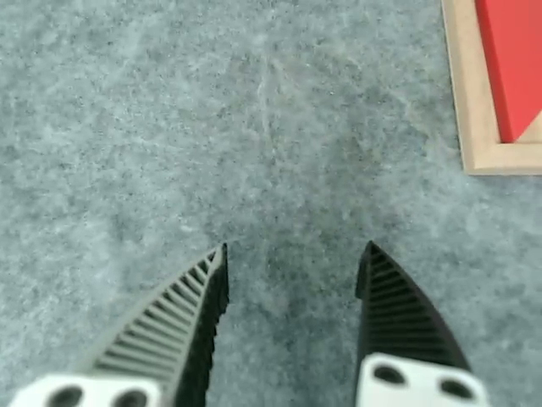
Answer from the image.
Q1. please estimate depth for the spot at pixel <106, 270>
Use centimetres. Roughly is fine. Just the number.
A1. 12

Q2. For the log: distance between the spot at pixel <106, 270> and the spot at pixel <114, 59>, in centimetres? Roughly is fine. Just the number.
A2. 7

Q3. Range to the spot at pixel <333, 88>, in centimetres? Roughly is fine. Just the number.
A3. 14

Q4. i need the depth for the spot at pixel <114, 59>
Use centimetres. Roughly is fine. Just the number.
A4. 14

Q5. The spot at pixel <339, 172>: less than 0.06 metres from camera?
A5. Nope.

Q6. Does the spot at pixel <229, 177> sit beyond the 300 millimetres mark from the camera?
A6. Nope.

